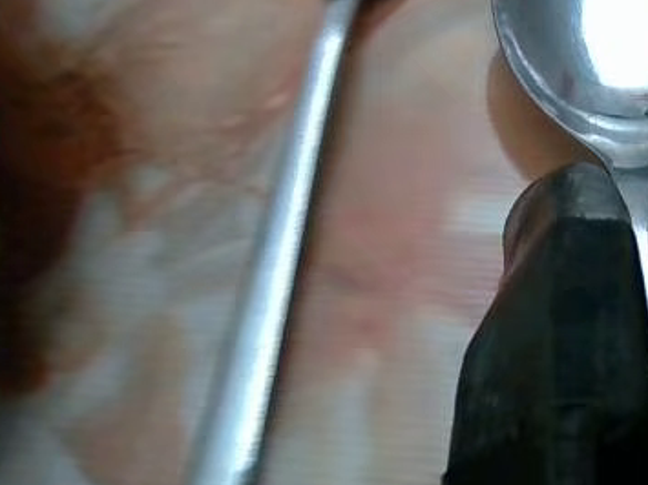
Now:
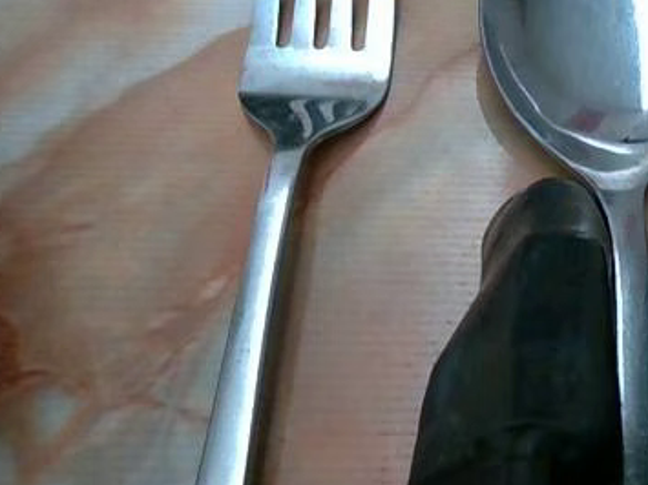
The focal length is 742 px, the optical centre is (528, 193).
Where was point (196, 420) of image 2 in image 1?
[258, 195]
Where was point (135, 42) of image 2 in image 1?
out of view
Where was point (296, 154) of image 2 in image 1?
[349, 2]
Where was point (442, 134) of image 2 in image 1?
out of view
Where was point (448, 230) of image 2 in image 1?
[474, 70]
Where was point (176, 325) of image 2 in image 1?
[246, 125]
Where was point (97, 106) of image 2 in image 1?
out of view
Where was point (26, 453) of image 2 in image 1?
[126, 208]
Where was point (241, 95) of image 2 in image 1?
out of view
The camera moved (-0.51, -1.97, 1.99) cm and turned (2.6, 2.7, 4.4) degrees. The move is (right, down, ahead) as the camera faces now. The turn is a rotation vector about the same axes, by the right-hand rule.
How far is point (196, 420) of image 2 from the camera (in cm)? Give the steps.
Match in image 1: (258, 195)
Lens distortion: small
Without the rotation = (258, 195) rotated by (-2.6, -2.7, -4.4) degrees = (219, 252)
Parallax in y = 252 - 420 = -168 px
Pixels from centre = 252 - 193 = 59 px
Depth = (focal length * move down - pixels from centre * move ahead) / parallax = (742 * (-1.97) - 59 * 1.99) / (-168) = (-1461.74 - 117.41) / (-168) = -1579.15 / (-168) = 9.4 cm
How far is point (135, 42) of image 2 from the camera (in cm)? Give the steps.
Match in image 1: out of view, so can't triangulate
Estimated depth: about 12.1 cm
